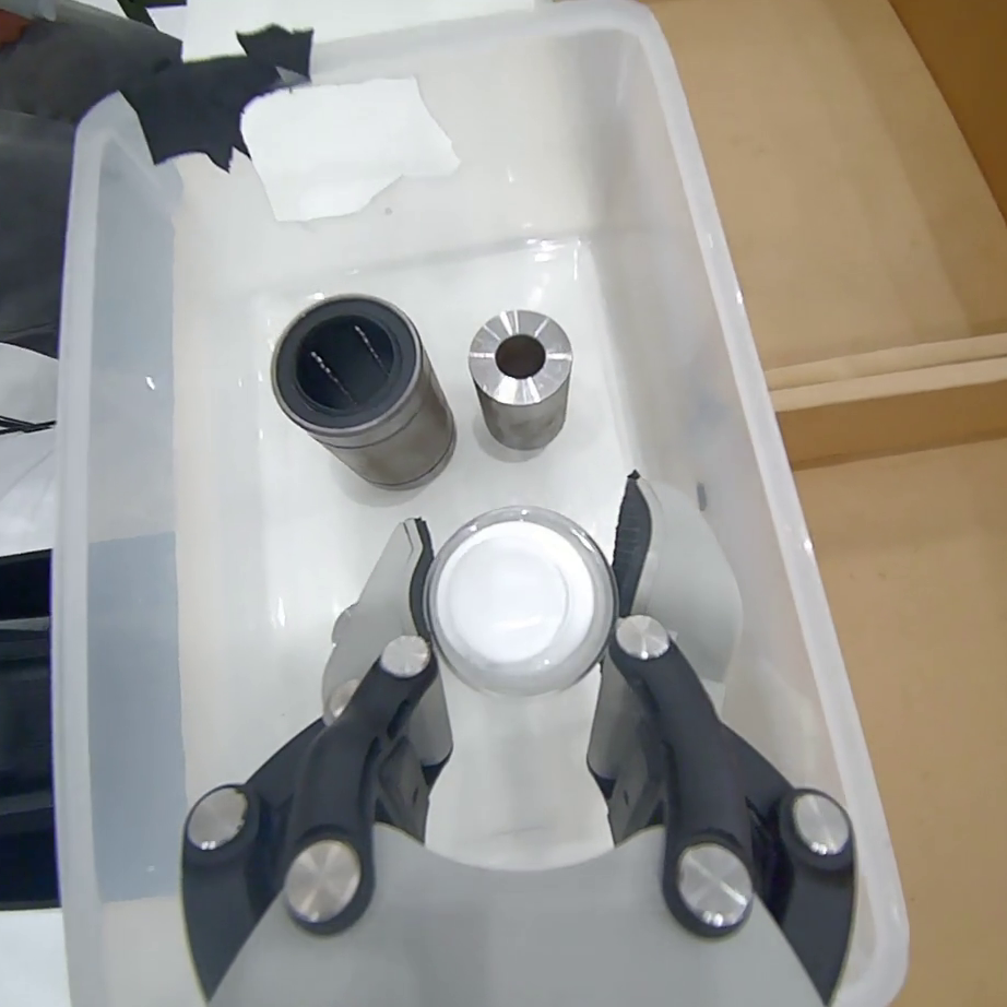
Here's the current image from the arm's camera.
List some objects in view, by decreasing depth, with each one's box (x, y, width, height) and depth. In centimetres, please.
- metal cylinder: [271, 296, 186, 192], 20.6 cm
- metal cylinder: [469, 310, 103, 140], 19.8 cm

